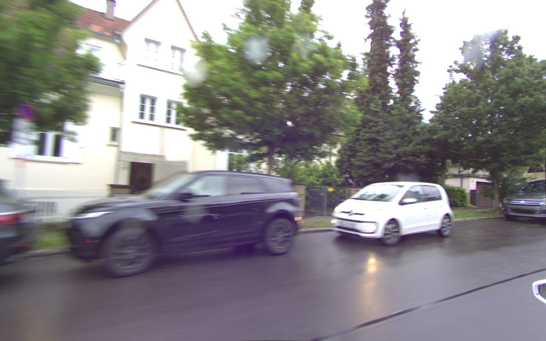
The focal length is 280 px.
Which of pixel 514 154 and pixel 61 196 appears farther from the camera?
pixel 514 154

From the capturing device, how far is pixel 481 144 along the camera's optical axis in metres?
13.1

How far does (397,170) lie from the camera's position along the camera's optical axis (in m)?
16.8

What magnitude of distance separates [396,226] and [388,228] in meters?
0.24

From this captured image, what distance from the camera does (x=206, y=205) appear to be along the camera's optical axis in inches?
196

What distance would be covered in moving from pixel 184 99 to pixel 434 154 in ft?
44.3

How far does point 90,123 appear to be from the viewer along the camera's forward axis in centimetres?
1163

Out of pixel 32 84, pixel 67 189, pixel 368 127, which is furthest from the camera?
pixel 368 127

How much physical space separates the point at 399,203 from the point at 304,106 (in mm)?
3597

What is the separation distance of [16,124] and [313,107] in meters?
7.03

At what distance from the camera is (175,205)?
4.45 m

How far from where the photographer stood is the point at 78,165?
11.4m

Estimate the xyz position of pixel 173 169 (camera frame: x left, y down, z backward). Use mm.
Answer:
(4894, -145, -13539)

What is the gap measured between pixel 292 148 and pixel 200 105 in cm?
318

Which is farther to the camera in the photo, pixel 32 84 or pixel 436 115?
pixel 436 115

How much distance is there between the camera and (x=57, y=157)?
36.6ft

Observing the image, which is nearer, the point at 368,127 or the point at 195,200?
the point at 195,200

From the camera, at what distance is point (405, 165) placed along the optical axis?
1573 centimetres

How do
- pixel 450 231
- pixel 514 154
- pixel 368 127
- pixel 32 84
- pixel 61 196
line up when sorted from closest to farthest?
pixel 32 84 < pixel 450 231 < pixel 61 196 < pixel 514 154 < pixel 368 127

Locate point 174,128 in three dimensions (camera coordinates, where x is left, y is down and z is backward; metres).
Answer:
(4.51, -1.90, -12.60)

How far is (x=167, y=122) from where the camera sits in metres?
13.9

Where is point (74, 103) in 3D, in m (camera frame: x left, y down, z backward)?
(4.67, -1.56, -6.53)

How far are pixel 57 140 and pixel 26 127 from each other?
9.89 m
